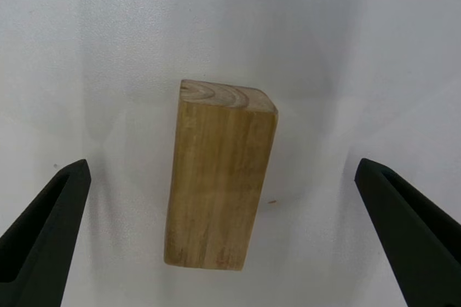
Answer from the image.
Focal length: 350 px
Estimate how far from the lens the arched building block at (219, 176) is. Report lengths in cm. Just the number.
11.0
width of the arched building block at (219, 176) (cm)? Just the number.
2.9
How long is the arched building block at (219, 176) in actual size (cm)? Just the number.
6.5
